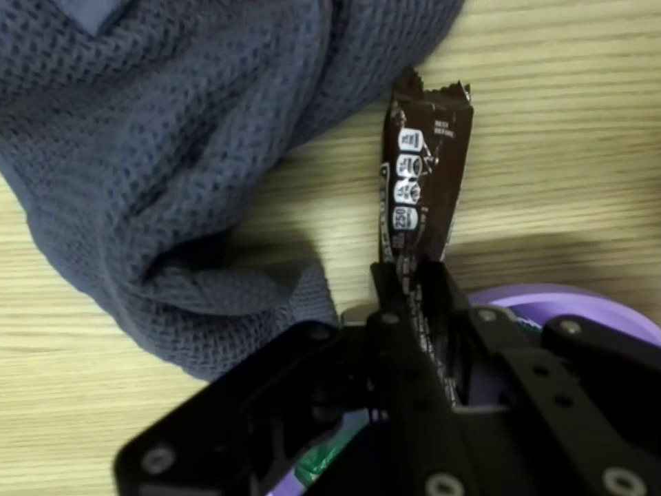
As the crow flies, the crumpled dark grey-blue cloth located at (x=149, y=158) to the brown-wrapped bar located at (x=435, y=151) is 0.088 m.
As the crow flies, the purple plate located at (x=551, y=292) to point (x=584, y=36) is 0.091 m.
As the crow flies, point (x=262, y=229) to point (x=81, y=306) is 0.098 m.
